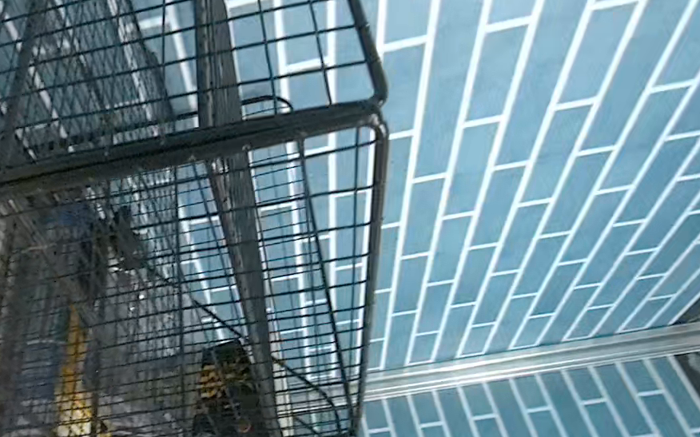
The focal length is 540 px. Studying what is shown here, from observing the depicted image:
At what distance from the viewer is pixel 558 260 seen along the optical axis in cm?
78.0

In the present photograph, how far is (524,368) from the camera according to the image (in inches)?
37.17

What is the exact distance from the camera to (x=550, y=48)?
53.5 centimetres

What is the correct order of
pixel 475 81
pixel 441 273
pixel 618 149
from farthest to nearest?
pixel 441 273, pixel 618 149, pixel 475 81

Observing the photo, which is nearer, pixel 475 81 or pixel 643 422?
pixel 475 81

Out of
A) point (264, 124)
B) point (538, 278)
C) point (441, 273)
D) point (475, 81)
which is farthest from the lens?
point (538, 278)

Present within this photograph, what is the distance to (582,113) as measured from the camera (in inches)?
23.61

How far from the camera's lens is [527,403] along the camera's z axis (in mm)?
919

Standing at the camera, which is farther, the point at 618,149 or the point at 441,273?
the point at 441,273

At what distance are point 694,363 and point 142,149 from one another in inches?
40.92

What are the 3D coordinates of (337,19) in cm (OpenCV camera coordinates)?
(-1.6, -14.3, 46.2)

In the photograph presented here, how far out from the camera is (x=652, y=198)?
2.376 ft

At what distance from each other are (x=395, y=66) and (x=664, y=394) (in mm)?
713

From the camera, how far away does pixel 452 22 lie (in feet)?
1.616

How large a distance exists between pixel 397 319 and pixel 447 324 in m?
0.085

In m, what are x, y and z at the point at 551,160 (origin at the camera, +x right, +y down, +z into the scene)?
(0.195, -0.048, 0.641)

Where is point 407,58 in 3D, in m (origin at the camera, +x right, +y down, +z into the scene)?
(0.041, -0.121, 0.505)

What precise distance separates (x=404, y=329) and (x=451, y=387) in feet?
0.532

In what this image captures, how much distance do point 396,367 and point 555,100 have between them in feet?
1.594

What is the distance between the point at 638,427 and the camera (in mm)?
903

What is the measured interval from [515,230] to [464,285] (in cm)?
10.6

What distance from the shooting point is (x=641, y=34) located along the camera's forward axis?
0.550 meters
